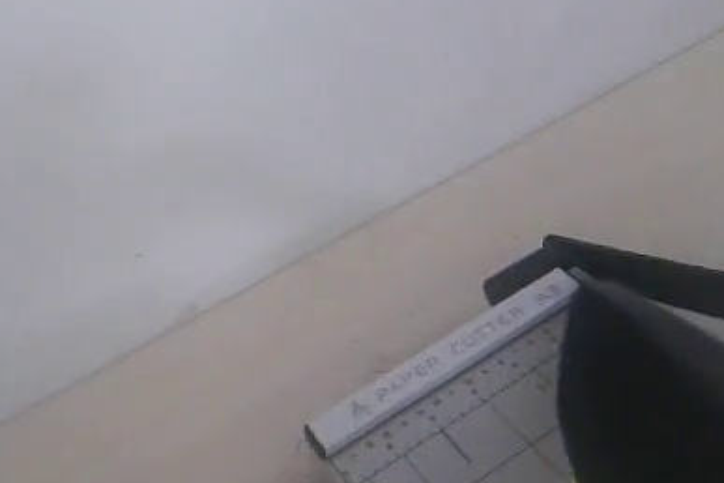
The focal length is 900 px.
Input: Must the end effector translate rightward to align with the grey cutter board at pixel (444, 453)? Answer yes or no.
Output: Yes.
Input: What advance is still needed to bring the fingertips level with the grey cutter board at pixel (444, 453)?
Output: 9.7in.
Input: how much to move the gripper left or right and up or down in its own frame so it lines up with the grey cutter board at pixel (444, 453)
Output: Right 3.9in; down 8.5in.
